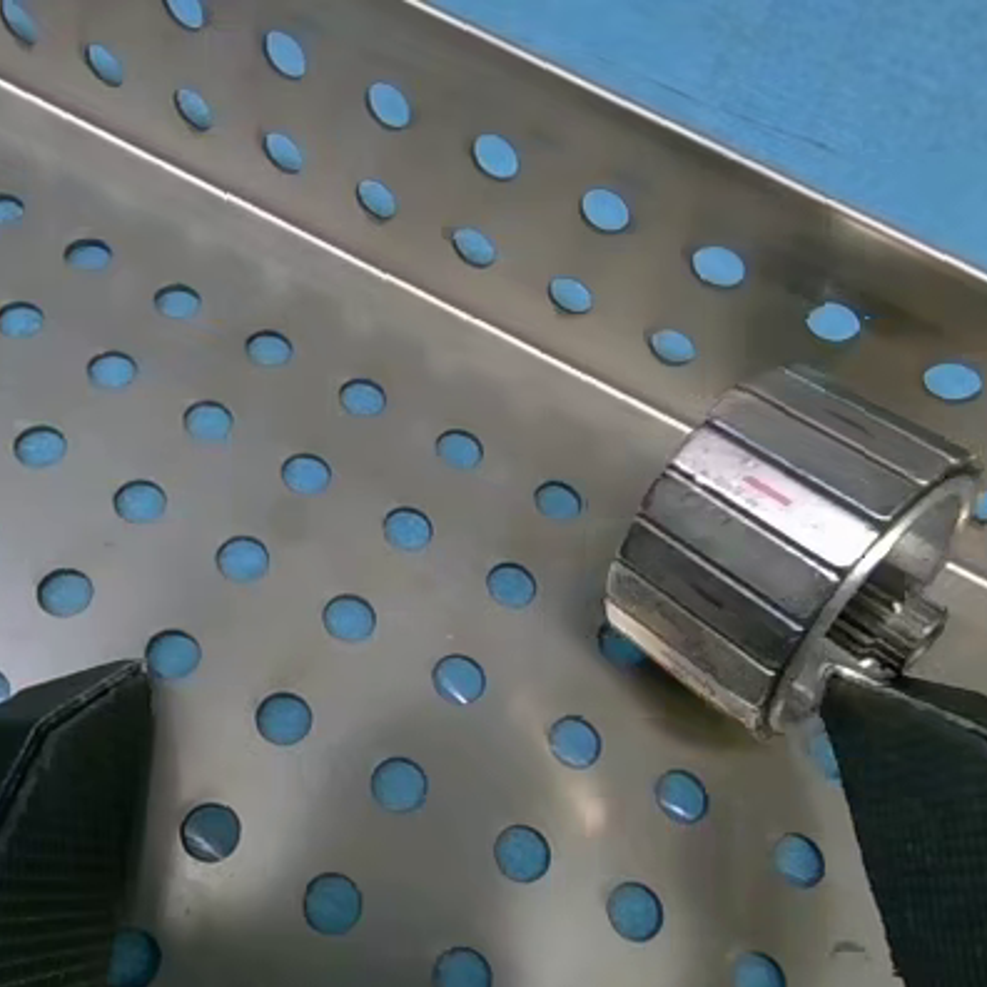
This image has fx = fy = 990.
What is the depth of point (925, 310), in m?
0.103
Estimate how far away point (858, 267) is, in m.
0.102
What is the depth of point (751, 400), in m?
0.099
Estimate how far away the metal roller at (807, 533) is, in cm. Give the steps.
Physical size ≈ 3.4 cm
Opposite edges: (718, 708), (873, 404)
Apparent size = √((873 − 718)² + (708 − 404)²) = 341 px
Depth = focal length × physical size / apparent size = 990 × 3.4 / 341 = 9.9 cm
